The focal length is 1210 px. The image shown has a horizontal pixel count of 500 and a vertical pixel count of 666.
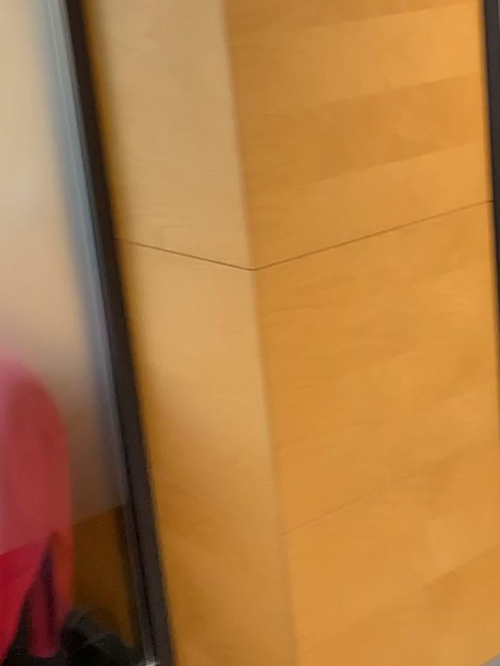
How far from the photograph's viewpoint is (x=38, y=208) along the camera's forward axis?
2339mm

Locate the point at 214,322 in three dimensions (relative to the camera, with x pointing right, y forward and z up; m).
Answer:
(-0.06, 2.11, 0.02)

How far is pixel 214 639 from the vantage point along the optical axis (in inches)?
95.3

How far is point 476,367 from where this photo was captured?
8.16ft

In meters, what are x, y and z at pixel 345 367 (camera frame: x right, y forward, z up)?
(0.18, 2.25, -0.06)

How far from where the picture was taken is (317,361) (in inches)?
86.8

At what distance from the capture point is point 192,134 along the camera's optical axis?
2.03 metres

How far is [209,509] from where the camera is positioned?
229 cm

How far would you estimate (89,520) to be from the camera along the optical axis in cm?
274

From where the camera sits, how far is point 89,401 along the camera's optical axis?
2.50 metres

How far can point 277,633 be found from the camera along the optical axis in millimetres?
2260
